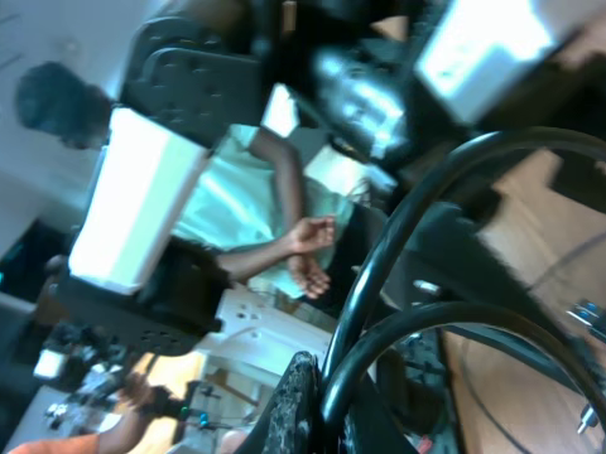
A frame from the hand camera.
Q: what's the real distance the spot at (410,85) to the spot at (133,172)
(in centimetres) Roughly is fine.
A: 17
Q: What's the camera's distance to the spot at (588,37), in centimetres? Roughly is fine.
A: 66
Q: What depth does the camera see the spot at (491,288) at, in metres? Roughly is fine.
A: 0.13
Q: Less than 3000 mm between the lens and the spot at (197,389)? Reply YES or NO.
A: YES
